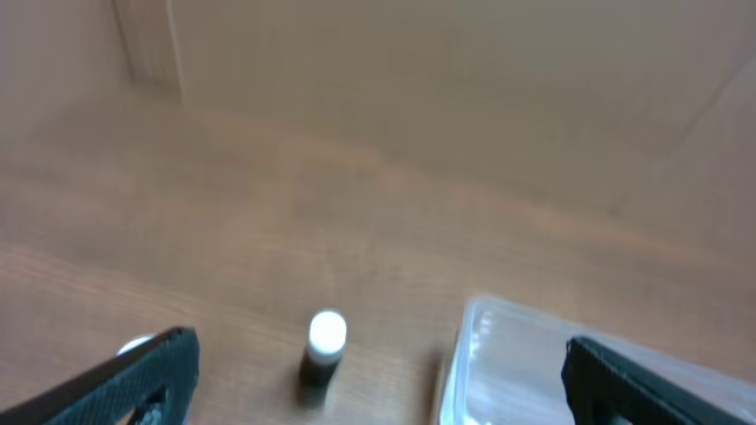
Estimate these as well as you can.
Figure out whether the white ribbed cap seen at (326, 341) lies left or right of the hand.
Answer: Left
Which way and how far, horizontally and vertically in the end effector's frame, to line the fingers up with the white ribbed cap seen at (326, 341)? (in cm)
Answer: 4.1 cm left, 14.9 cm down
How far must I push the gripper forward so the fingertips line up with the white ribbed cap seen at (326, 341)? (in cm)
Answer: 15.4 cm
